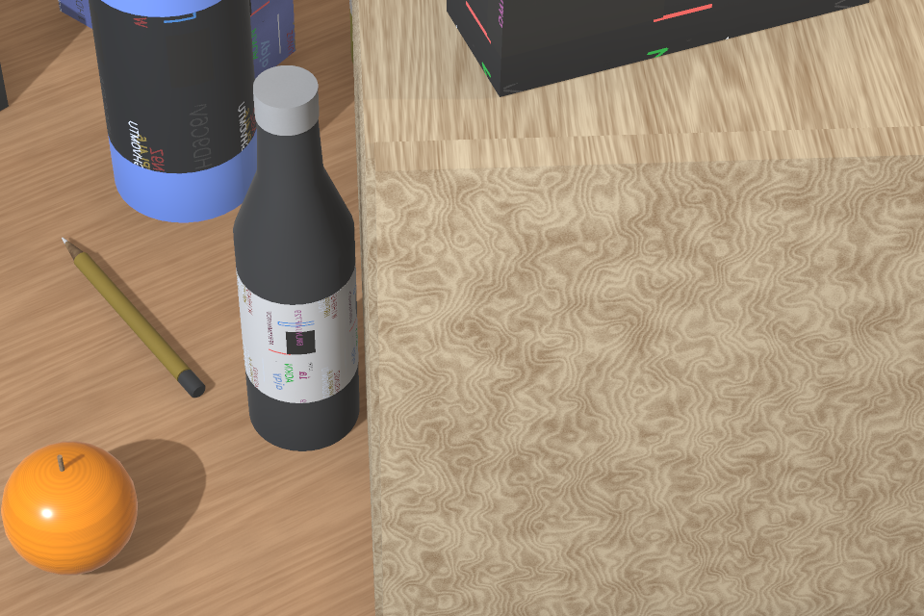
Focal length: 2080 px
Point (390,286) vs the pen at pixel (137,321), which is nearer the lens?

point (390,286)

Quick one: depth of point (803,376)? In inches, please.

approximately 35.0 in

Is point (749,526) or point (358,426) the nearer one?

point (749,526)

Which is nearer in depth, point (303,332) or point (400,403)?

point (400,403)

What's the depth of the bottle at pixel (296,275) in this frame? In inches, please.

approximately 39.7 in

